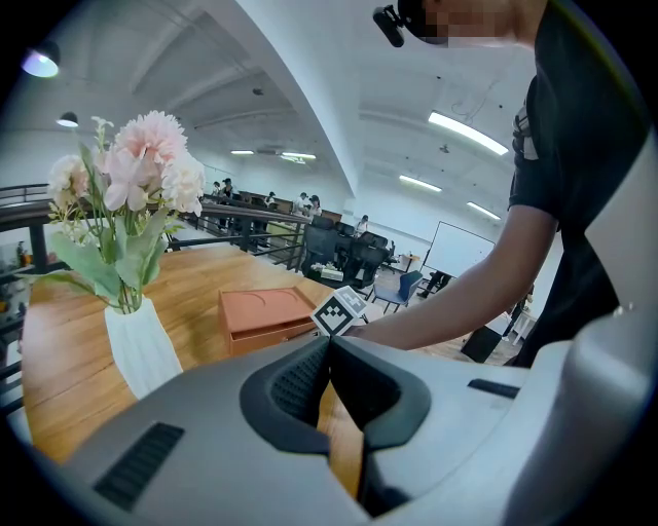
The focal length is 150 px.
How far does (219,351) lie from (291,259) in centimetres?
214.3

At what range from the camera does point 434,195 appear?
4583 millimetres

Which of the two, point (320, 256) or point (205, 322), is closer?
point (205, 322)

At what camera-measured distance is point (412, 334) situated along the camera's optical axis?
0.23m

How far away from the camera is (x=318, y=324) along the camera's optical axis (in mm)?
270

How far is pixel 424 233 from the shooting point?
4927mm

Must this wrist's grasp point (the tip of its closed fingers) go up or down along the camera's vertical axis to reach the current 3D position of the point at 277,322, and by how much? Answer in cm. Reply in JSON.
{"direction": "down", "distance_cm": 9.5}

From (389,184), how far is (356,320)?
5.84 m

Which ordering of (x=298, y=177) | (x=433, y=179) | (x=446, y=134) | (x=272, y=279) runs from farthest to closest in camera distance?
(x=298, y=177), (x=433, y=179), (x=446, y=134), (x=272, y=279)

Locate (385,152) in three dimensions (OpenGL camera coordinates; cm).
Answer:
(160.4, 314.5, -383.0)

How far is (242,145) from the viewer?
5139 millimetres

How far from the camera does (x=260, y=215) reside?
51.58 inches

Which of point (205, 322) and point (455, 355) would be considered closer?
point (205, 322)

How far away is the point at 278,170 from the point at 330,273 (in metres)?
5.62

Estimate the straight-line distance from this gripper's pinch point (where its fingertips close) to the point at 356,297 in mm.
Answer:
197

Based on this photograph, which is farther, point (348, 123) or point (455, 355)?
point (348, 123)

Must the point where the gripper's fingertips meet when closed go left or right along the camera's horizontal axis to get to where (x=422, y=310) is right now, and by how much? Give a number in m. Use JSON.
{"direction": "right", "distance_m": 0.152}

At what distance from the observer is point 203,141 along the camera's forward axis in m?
3.94

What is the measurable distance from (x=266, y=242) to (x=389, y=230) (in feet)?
13.42

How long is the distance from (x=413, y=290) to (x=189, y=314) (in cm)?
199.0

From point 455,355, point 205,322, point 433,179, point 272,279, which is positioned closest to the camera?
point 205,322

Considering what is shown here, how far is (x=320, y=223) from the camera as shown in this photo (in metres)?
2.04

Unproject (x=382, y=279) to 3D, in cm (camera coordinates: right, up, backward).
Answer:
(144.8, -51.7, -407.2)

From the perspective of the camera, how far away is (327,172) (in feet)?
16.98

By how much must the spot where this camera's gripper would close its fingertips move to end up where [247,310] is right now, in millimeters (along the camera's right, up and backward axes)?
(-209, -69, -235)

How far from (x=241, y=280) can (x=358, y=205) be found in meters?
5.40

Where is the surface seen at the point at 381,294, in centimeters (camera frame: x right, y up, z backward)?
(67.6, -43.2, -192.7)
